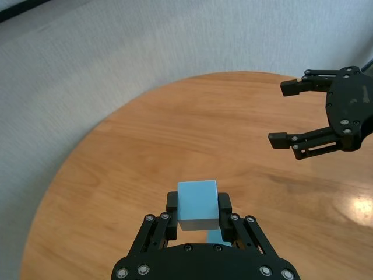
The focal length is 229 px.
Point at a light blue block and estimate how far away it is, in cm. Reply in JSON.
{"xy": [197, 205], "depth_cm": 16.2}
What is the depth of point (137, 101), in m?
0.53
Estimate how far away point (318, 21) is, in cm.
83.2
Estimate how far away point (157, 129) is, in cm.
45.3
